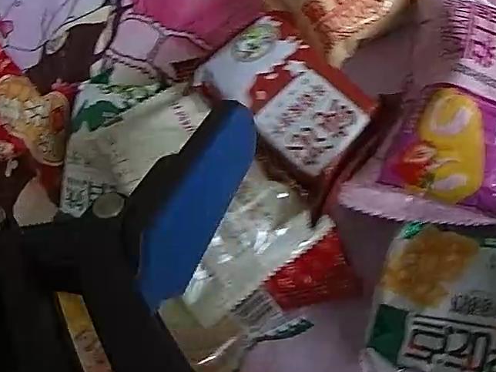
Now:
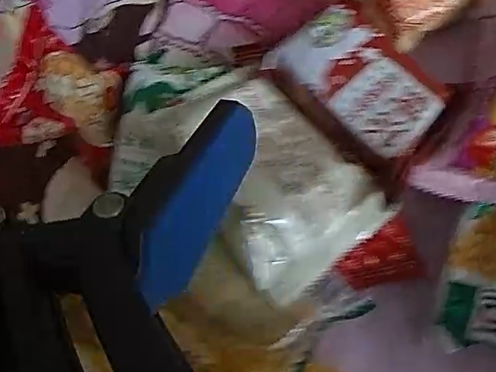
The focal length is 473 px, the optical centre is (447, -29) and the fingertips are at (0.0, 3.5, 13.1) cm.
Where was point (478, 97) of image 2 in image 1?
[408, 109]
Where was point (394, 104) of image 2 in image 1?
[321, 119]
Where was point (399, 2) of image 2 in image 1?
[332, 11]
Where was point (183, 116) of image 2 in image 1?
[119, 135]
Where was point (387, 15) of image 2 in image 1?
[320, 24]
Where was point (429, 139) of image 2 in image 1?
[354, 155]
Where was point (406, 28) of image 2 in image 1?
[340, 38]
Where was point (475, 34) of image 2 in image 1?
[411, 41]
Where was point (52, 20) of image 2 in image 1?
[10, 44]
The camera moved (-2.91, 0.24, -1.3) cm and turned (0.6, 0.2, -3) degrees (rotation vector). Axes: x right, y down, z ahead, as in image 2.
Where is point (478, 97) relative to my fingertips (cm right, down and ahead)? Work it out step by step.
Same point in image 1: (408, 109)
Lens distortion: small
Without the rotation = (408, 109) rotated by (-0.6, -0.2, 3) degrees = (399, 112)
Shift in x = 399 − 478 = -79 px
Pixels from centre = 399 − 447 = -48 px
Depth = (focal length × move right − pixels from centre × move ahead) ÷ shift = (473 × (-2.91) − (-48) × (-1.3)) ÷ (-79) = (-1376.43 − 62.4) ÷ (-79) = -1438.83 ÷ (-79) = 18.2 cm
Right of the camera = (x − centre x) × depth ÷ focal length = (478 − 447) × 18.2 ÷ 473 = 1.2 cm
Down from the camera = (y − centre y) × depth ÷ focal length = (97 − (-29)) × 18.2 ÷ 473 = 4.8 cm
From the fingertips = (right, down, depth) − fingertips = (1.2, 4.8, 18.2) − (0.0, 3.5, 13.1) = (1.2, 1.3, 5.1) cm
Would the fingertips close on that exact spot? no
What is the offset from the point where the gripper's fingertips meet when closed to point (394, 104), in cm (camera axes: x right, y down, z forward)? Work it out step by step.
Same point in image 1: (321, 119)
Lens distortion: too large to triangulate
Estimated depth ≈ 17.1 cm
Right of the camera = (x − centre x) × depth ÷ focal length = (394 − 447) × 17.1 ÷ 473 = -1.9 cm
Down from the camera = (y − centre y) × depth ÷ focal length = (104 − (-29)) × 17.1 ÷ 473 = 4.8 cm
From the fingertips = (right, down, depth) − fingertips = (-1.9, 4.8, 17.1) − (0.0, 3.5, 13.1) = (-1.9, 1.3, 4.0) cm
Would the fingertips close on that exact spot? no
